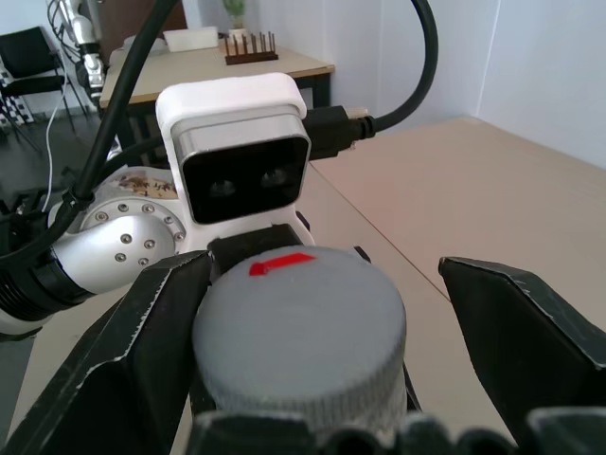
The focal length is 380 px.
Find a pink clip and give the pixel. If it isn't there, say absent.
absent
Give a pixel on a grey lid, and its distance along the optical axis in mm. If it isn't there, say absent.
(298, 323), 83 millimetres
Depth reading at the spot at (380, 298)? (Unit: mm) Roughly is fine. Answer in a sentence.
The distance from the camera to the spot at (380, 298) is 89 millimetres.
